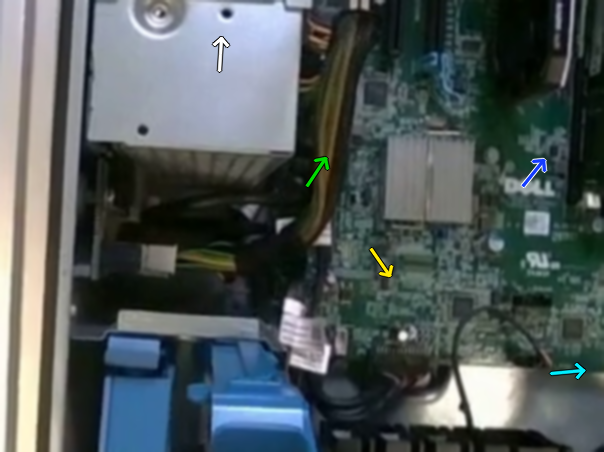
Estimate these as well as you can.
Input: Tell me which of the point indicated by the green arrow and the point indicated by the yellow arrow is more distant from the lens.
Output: point indicated by the yellow arrow
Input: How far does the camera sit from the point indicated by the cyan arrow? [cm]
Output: 38.7
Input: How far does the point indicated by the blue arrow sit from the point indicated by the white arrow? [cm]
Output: 22.8
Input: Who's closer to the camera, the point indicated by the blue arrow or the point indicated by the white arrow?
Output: point indicated by the white arrow
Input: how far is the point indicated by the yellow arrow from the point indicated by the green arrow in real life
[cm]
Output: 10.5
